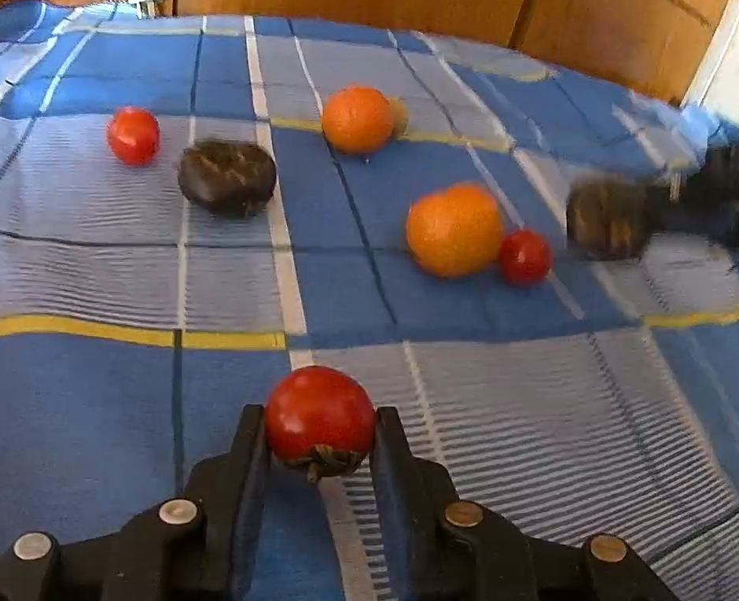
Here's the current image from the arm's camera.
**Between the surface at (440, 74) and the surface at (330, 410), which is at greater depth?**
The surface at (440, 74).

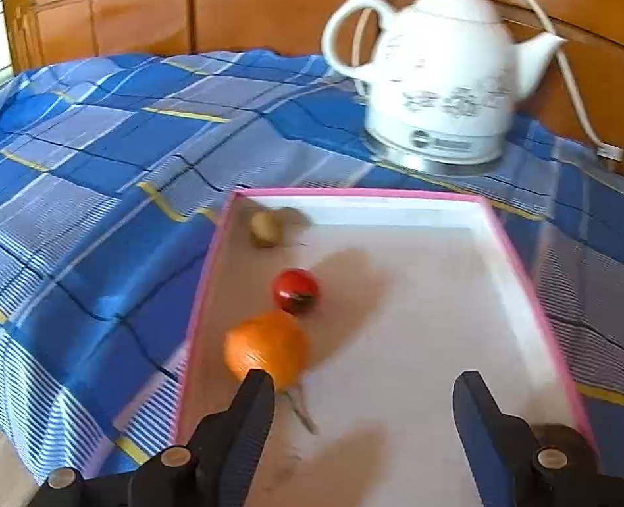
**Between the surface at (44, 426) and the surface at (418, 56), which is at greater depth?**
The surface at (418, 56).

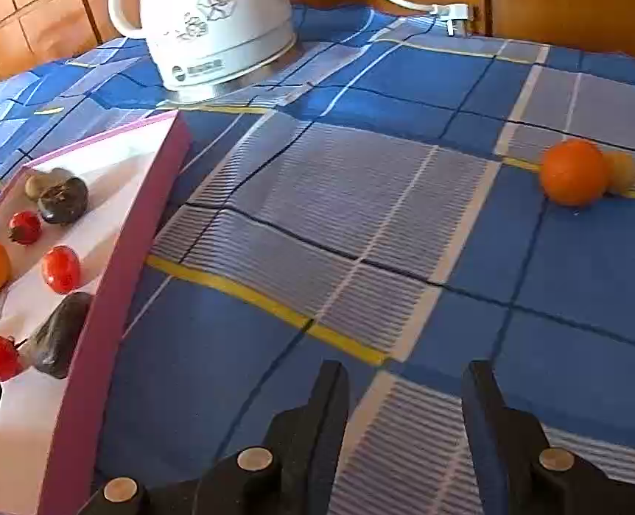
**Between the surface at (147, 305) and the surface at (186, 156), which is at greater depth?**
The surface at (186, 156).

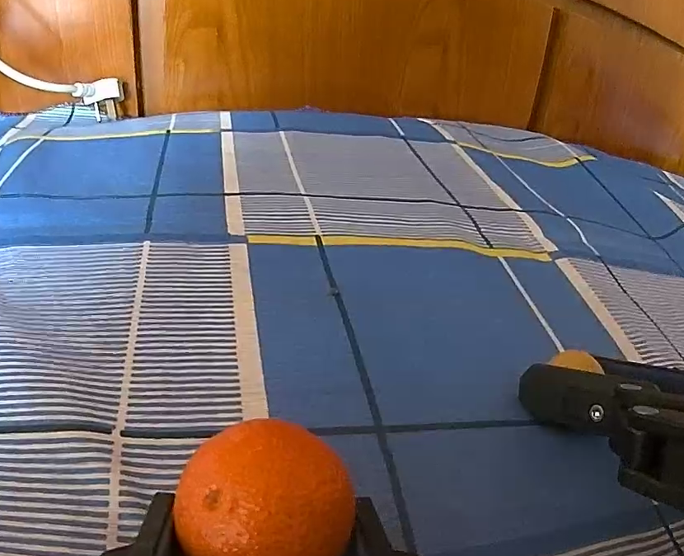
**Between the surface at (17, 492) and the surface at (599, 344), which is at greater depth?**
The surface at (599, 344).

